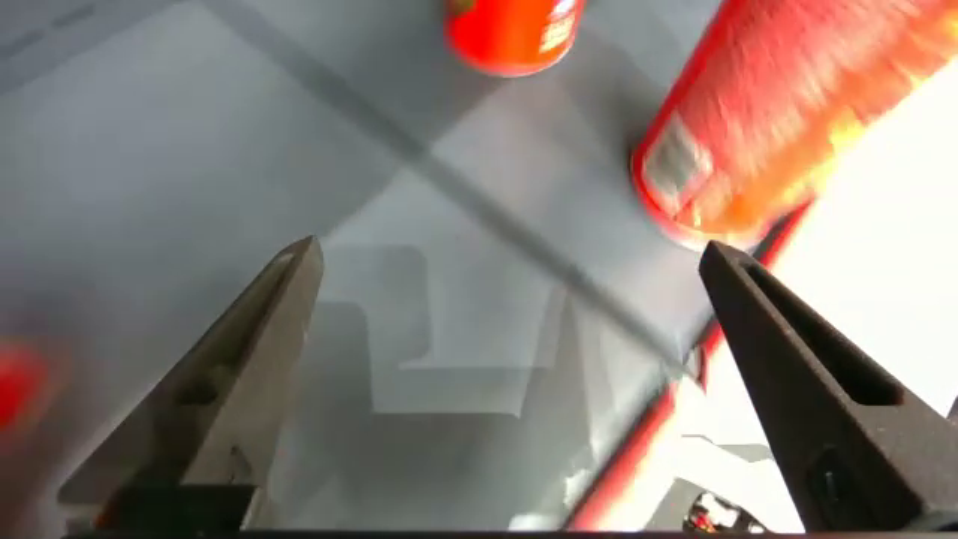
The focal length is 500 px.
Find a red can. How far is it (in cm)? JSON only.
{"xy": [511, 36], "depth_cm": 23.0}
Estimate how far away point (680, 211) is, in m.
0.200
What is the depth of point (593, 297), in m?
0.201
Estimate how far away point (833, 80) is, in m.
0.129
